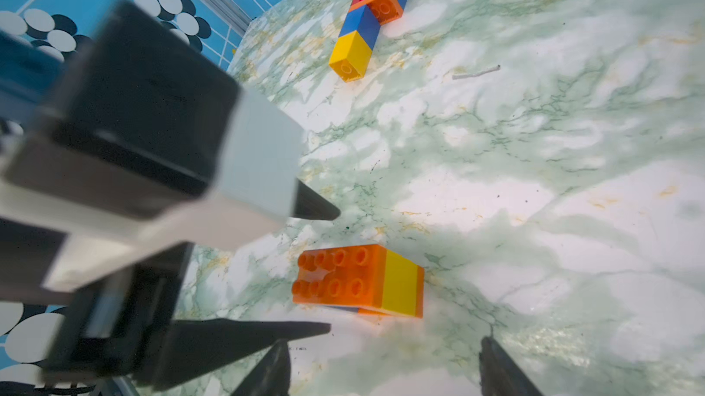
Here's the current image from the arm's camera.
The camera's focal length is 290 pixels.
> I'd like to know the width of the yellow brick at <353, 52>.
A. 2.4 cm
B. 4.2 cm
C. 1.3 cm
B
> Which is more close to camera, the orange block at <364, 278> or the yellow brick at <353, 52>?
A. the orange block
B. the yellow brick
A
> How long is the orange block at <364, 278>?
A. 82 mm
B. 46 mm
A
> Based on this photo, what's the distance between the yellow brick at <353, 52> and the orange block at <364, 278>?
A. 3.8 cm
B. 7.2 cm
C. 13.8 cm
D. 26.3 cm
D
